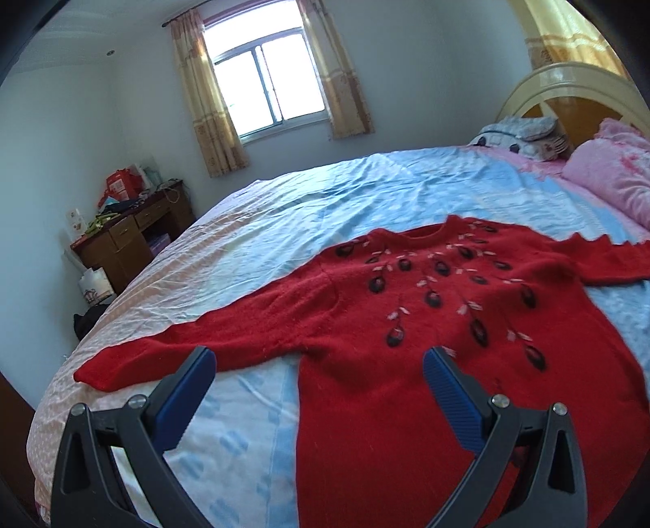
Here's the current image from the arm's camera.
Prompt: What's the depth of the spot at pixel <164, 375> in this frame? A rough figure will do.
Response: 0.26 meters.

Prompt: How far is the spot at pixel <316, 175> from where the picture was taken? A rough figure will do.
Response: 1.06 meters.

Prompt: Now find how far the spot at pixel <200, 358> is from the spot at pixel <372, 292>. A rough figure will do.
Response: 0.24 meters.

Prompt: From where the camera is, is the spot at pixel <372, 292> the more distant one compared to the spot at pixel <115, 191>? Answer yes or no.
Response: No.

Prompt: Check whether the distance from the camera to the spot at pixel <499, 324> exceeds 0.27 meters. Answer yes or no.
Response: No.

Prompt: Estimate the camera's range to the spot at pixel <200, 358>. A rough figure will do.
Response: 0.09 meters.

